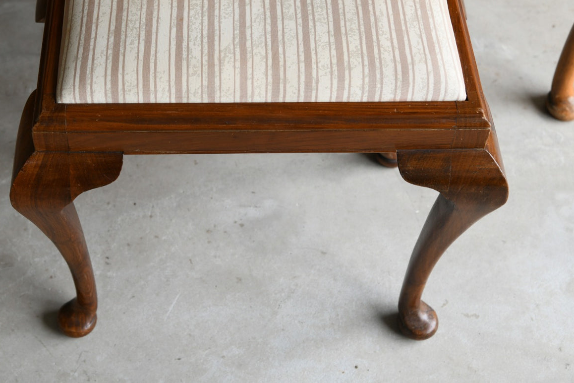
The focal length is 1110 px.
Q: what depth is the upholstered seat cushion at
A: 1.26m.
Q: Where along the depth axis is the spot at column 263, row 309, counting from the camera?
A: 1.58m.
Q: Tell me the distance from the viewpoint to the wooden stool.
A: 1.23m.
Q: how far away is the spot at column 216, row 79 from the camera in this shot
A: 1.23m.
